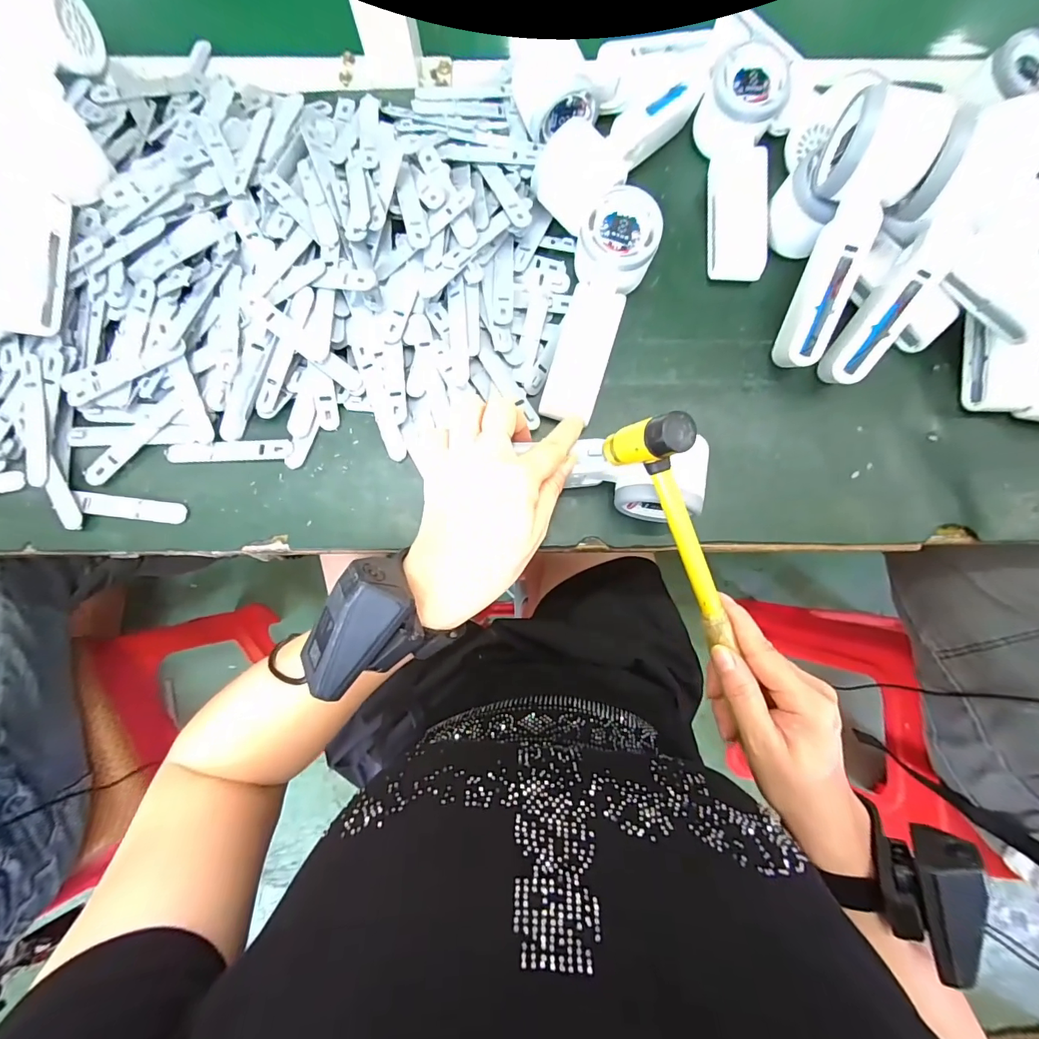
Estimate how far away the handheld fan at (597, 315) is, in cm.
34.5
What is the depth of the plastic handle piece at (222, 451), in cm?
34.0
